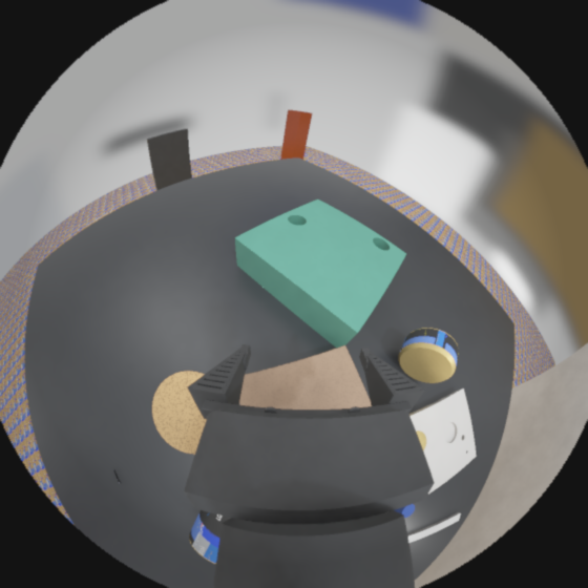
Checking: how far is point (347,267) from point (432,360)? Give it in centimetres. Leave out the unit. 17.1
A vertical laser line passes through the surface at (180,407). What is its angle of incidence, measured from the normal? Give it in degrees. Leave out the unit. 0
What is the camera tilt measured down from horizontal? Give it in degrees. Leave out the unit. 53
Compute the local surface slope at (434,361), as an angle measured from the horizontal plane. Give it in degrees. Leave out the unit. 90
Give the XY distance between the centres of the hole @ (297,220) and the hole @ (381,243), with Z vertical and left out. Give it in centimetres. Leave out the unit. 15.3
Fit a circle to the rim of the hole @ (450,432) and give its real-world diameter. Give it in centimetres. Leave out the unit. 3.4
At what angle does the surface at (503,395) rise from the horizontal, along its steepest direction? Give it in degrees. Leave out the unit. 0
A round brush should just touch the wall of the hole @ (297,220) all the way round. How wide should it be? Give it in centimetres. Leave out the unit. 3.2
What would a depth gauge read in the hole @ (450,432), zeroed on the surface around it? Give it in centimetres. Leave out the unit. 0.5
